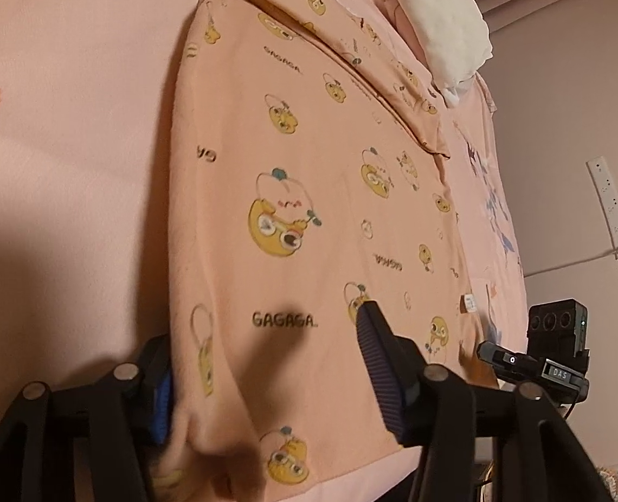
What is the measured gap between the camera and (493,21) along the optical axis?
4.127 feet

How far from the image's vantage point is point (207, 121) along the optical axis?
13.6 centimetres

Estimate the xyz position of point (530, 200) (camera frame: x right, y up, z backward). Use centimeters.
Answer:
(94.5, 18.9, -116.9)

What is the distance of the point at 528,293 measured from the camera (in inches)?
43.97

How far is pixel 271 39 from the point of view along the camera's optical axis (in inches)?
7.74

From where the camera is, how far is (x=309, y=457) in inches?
4.95

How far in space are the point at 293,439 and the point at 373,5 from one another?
26.47 inches

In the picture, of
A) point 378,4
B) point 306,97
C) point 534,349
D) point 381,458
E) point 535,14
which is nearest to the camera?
point 381,458

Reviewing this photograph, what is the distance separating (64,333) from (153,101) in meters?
0.097

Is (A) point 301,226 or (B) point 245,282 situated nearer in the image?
(B) point 245,282

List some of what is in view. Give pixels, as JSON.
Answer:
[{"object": "wall socket strip", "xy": [611, 205]}, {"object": "pink bed sheet", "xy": [15, 32]}]

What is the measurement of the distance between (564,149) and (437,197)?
1253 mm

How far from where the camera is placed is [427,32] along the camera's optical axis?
1.678ft

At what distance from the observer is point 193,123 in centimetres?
12.6

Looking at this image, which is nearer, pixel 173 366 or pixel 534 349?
pixel 173 366

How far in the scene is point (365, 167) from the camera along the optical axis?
0.768 ft

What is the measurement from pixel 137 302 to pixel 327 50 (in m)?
0.256

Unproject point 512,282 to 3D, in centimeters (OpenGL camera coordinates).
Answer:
(44.6, -7.8, -63.1)
